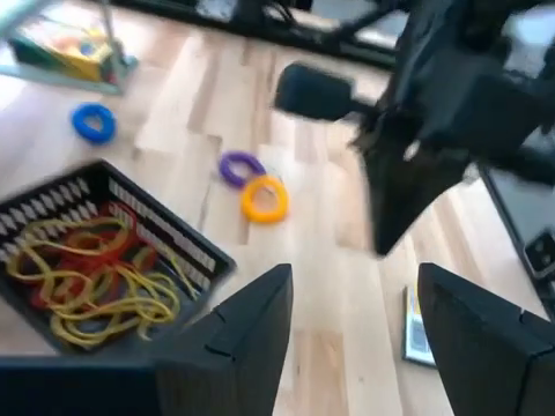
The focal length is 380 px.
**Question:** my fingertips and the basket @ 68,198, less than 40 cm apart? (Y/N)
**Answer:** Y

